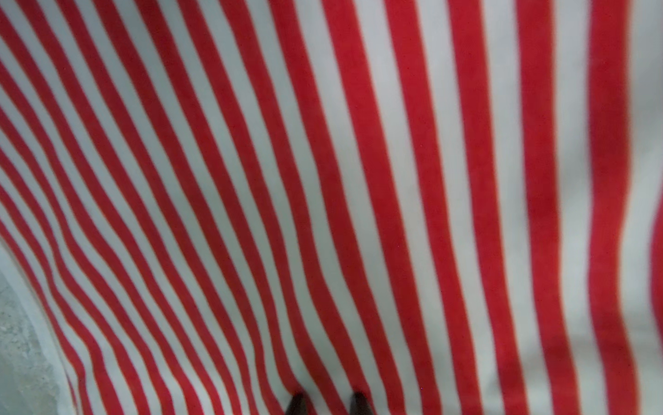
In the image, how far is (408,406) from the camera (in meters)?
0.088

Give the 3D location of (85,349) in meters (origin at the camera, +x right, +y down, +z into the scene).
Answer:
(-0.096, 0.052, 0.115)

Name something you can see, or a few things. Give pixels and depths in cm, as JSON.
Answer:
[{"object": "striped cloth", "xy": [364, 188], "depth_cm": 6.9}]

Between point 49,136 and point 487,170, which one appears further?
point 49,136

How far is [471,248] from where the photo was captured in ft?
0.226

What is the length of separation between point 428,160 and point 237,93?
0.043 m

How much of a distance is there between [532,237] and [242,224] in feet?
0.218

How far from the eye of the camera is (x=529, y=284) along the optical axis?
6.9 centimetres

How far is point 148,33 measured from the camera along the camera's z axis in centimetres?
6.8

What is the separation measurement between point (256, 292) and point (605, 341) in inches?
3.32

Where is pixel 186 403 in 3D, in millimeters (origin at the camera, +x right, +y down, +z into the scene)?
(-55, 70, 112)

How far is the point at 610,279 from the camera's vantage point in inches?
2.53

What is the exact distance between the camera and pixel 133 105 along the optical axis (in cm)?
7.5

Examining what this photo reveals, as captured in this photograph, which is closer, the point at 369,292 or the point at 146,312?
the point at 369,292

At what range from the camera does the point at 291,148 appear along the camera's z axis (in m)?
0.070

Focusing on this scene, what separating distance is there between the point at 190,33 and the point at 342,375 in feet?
0.294

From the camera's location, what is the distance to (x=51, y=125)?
0.270 ft

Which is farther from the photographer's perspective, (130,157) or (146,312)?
(146,312)
